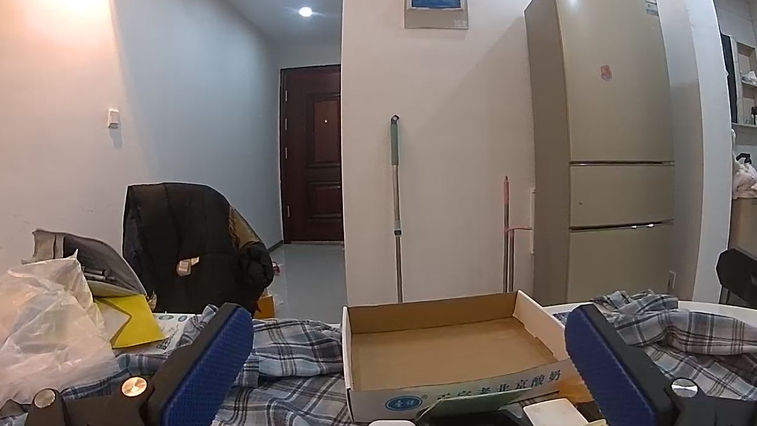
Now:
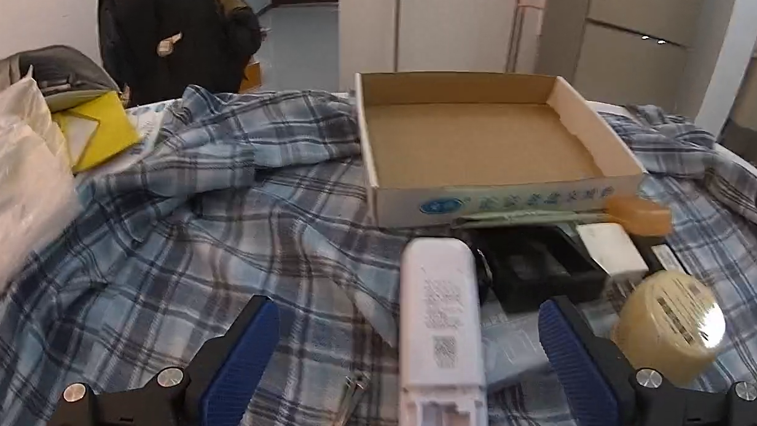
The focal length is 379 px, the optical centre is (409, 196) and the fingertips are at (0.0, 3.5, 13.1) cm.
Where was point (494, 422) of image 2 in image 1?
out of view
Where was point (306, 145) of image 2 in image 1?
[301, 362]
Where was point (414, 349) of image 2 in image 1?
out of view
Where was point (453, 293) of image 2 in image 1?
out of view
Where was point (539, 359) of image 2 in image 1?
out of view
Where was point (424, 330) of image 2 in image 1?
out of view
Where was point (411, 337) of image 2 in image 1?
out of view
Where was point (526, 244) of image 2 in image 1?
out of view
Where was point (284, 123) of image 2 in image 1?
[284, 343]
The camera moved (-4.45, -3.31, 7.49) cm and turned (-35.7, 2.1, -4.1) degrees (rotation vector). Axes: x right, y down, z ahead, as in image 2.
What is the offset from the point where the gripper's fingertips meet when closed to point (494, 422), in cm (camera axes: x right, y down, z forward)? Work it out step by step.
In image 1: out of view, so can't triangulate
Depth by eye ≈ 16.3 cm
Right of the camera ≈ 4.3 cm
Down from the camera ≈ 11.4 cm
From the fingertips = (right, down, depth) − fingertips = (4.3, 11.4, 16.3) − (0.0, 3.5, 13.1) = (4.3, 7.9, 3.2) cm
Would the fingertips close on that exact spot? no
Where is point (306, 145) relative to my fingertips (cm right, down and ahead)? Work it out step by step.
In image 1: (301, 362)
Lens distortion: too large to triangulate
Depth by eye ≈ 32.6 cm
Right of the camera ≈ -9.2 cm
Down from the camera ≈ -4.6 cm
From the fingertips = (right, down, depth) − fingertips = (-9.2, -4.6, 32.6) − (0.0, 3.5, 13.1) = (-9.2, -8.1, 19.5) cm
Would the fingertips close on that exact spot? no
